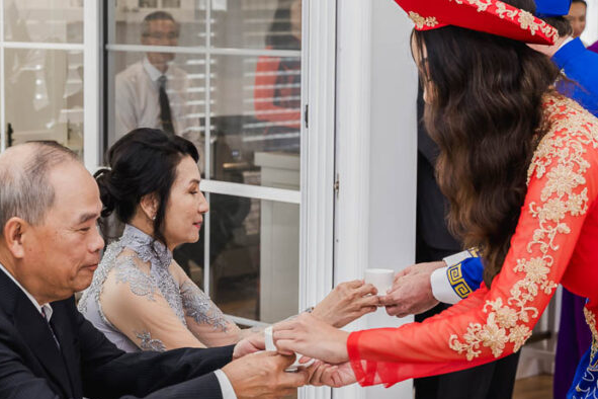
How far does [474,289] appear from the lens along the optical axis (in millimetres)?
2368

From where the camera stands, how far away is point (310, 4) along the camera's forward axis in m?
3.36

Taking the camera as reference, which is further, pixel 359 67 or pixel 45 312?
pixel 359 67

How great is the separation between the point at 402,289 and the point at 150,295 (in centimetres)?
53

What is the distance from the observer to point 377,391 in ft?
11.5

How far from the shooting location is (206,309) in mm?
2809

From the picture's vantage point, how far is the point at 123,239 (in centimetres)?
265

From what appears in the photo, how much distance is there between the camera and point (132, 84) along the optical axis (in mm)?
4217

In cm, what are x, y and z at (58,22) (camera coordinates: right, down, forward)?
(-88, -65, 446)

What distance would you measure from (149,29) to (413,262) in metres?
1.28

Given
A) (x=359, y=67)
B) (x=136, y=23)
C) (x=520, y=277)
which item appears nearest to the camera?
(x=520, y=277)

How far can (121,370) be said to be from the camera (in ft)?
7.12

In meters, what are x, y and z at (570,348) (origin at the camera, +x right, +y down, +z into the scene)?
(0.93, 0.51, 4.18)

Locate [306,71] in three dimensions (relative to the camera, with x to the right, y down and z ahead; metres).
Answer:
(0.02, -0.36, 3.40)

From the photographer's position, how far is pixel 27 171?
1.81 metres

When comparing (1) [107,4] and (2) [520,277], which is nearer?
(2) [520,277]

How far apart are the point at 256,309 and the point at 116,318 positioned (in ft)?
4.11

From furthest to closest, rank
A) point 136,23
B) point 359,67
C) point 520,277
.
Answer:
point 136,23 > point 359,67 > point 520,277

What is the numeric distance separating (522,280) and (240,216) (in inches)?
81.5

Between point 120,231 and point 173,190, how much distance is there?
148mm

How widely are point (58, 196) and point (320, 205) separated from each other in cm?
164

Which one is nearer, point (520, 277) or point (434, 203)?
point (520, 277)

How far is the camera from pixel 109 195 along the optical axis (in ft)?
8.78
